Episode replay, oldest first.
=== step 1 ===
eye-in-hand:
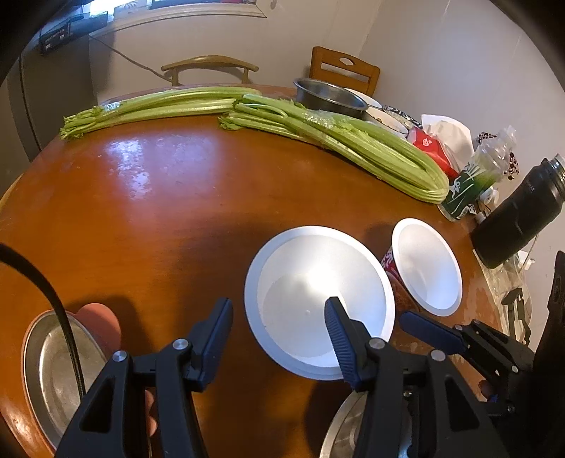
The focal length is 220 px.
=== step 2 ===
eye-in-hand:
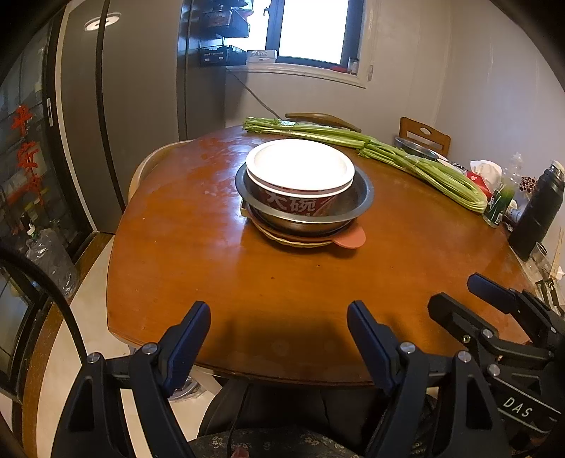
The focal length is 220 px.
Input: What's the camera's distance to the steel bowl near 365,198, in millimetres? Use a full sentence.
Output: Looking through the camera, the steel bowl near 365,198 is about 197 mm away.
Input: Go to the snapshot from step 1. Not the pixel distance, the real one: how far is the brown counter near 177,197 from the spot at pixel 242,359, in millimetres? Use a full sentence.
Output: Measured in 3D, the distance from the brown counter near 177,197 to the spot at pixel 242,359 is 176 mm.
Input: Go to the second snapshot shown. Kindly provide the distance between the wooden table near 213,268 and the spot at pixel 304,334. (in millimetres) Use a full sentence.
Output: The straight-line distance between the wooden table near 213,268 and the spot at pixel 304,334 is 109 mm.
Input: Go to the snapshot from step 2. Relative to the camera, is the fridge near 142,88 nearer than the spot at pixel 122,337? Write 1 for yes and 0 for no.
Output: 0
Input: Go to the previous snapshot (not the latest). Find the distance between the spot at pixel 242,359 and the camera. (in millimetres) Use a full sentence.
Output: In camera coordinates, the spot at pixel 242,359 has a depth of 149 mm.
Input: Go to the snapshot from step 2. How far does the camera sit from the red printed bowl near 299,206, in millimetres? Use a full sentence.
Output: The red printed bowl near 299,206 is at a depth of 179 mm.
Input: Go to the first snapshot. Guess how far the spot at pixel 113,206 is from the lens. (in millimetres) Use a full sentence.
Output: The distance between the camera and the spot at pixel 113,206 comes out to 190 mm.
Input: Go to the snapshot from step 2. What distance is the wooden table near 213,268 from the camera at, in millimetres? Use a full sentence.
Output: Looking through the camera, the wooden table near 213,268 is about 209 mm away.
